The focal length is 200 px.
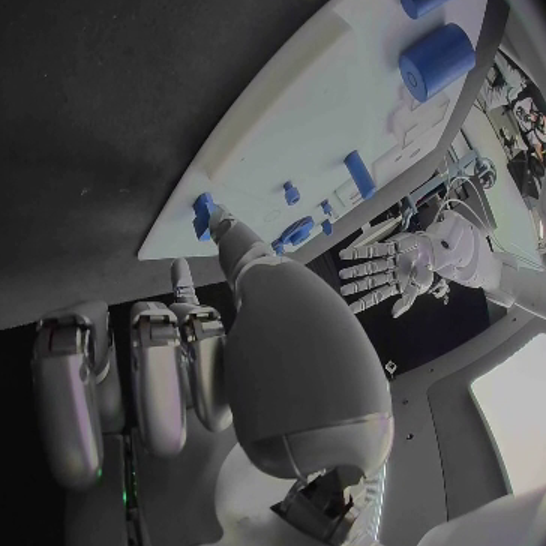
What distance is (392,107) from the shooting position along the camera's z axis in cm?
16.1

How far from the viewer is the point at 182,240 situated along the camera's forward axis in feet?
0.620

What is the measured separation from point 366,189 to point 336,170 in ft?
0.123

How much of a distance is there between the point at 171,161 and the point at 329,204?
23.8 centimetres

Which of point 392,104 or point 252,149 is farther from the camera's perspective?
point 392,104

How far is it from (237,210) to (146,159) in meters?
0.102

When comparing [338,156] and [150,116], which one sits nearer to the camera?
[150,116]

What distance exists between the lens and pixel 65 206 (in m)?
0.079

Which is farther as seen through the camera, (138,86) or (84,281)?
(84,281)

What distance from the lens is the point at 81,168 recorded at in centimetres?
7.3

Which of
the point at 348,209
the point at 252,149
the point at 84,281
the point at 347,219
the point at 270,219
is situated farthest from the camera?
the point at 347,219

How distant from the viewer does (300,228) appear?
326 mm

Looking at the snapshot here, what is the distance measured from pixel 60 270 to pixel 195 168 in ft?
0.475

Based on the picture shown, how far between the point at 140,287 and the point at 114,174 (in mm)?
179

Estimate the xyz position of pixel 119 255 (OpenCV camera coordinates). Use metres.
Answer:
(-0.146, -0.015, 0.156)

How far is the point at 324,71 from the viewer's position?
8.8 cm

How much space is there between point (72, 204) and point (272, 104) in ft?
0.430

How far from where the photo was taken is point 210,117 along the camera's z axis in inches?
4.10

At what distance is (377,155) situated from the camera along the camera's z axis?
0.243 metres

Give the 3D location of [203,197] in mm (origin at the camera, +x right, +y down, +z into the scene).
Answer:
(-53, -48, 146)

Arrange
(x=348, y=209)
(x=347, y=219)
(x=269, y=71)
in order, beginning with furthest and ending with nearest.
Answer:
(x=347, y=219), (x=348, y=209), (x=269, y=71)

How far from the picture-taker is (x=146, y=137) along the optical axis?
0.290 feet

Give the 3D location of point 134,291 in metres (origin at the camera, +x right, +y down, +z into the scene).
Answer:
(-0.191, 0.020, 0.235)
